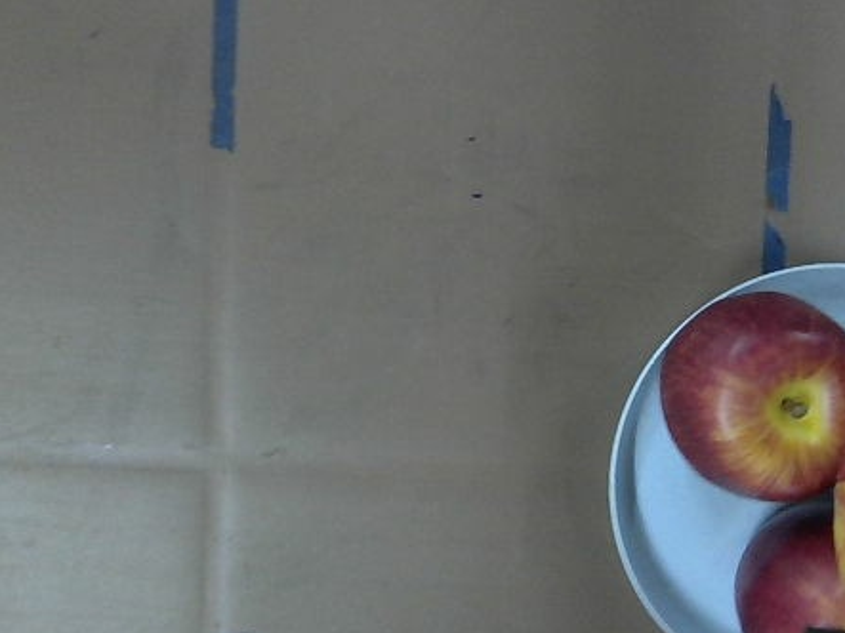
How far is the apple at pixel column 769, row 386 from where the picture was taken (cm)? 31.0cm
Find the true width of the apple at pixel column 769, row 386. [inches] 2.8in
